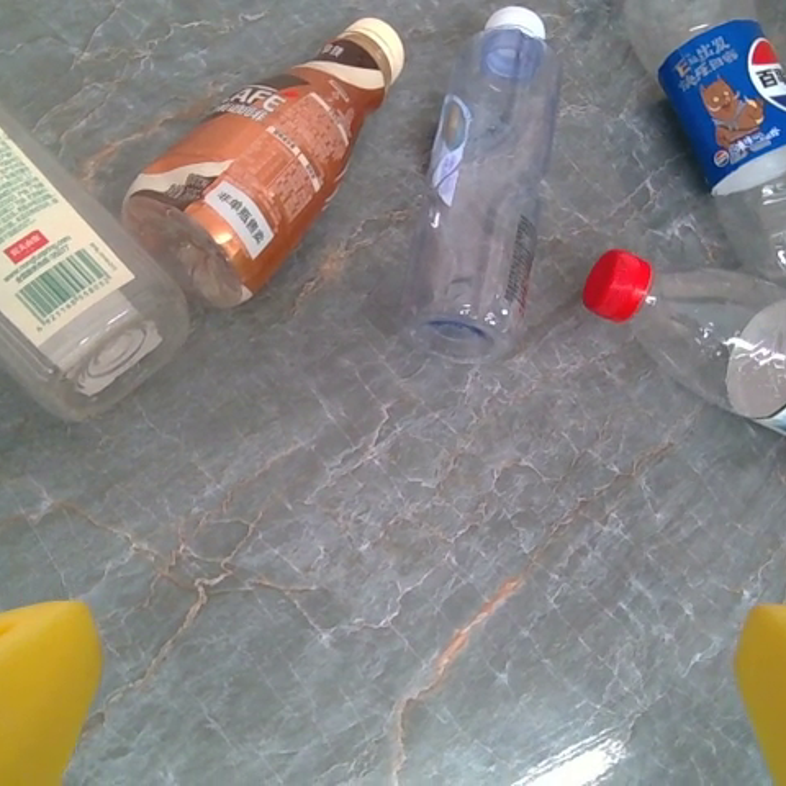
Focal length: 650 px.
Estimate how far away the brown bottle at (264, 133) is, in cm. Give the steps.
Physical size ≈ 5.4 cm
Edge pixels: (229, 97), (327, 198)
Size in pixels = sqrt((327 - 229)^2 + (198 - 97)^2) = 141 px
Distance = focal length * physical size / size in pixels = 650 * 5.4 / 141 = 24.9 cm
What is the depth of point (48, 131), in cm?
28.2
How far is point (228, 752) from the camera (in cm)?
23.9
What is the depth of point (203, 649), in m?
0.25
